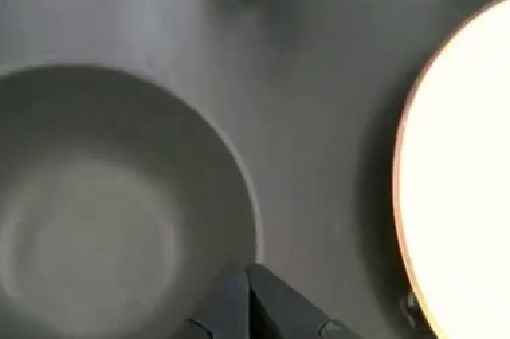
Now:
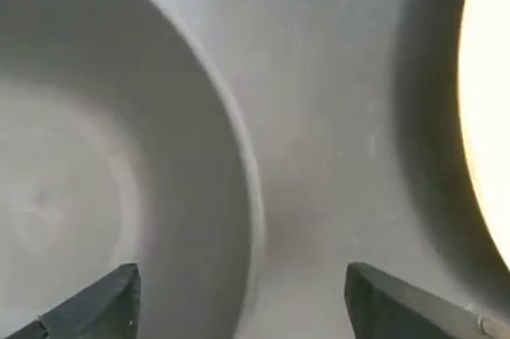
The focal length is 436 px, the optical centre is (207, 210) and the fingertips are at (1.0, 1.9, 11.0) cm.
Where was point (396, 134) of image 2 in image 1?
[355, 226]
